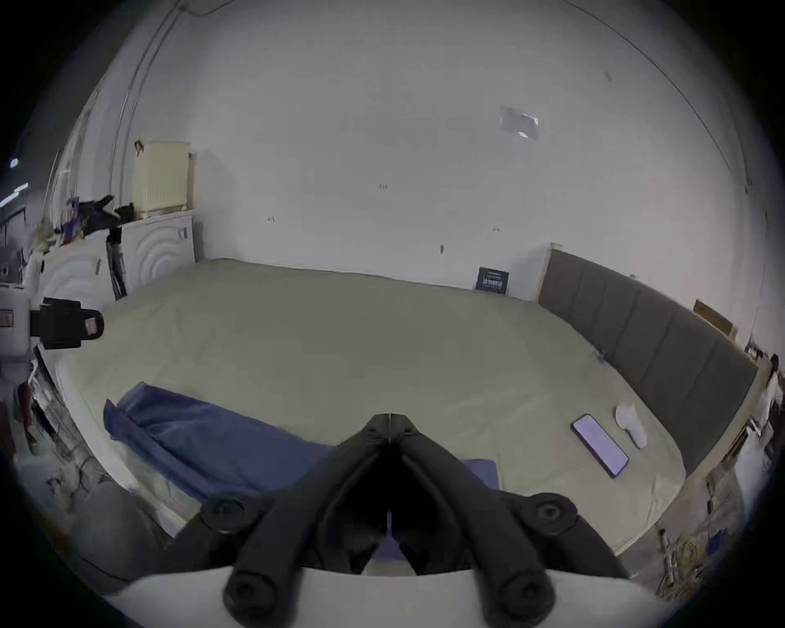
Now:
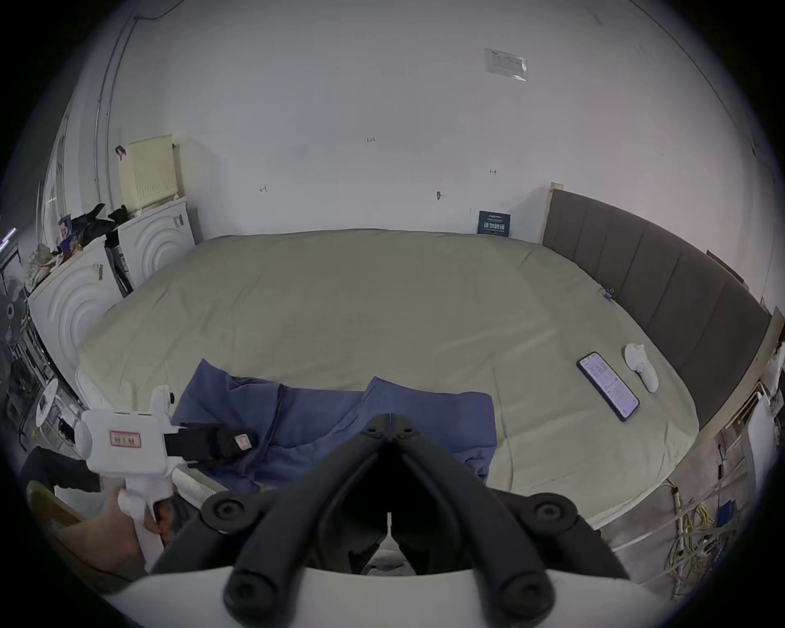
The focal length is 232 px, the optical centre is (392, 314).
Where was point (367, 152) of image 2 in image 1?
[378, 198]
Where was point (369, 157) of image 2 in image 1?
[379, 204]
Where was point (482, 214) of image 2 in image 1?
[482, 270]
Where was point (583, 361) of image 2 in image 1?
[576, 423]
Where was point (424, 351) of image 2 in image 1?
[426, 412]
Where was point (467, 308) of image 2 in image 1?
[467, 370]
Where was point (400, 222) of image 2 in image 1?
[401, 271]
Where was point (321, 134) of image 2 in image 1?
[336, 174]
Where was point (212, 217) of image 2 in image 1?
[216, 237]
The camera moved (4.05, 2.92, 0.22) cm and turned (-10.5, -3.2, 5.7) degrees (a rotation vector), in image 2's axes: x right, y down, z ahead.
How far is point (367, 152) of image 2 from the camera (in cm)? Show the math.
Match in image 1: (378, 198)
Lens distortion: too large to triangulate
Depth by eye ≈ 95.6 cm
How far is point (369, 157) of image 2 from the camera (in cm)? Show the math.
Match in image 1: (379, 204)
Lens distortion: too large to triangulate
Depth by eye ≈ 97.1 cm
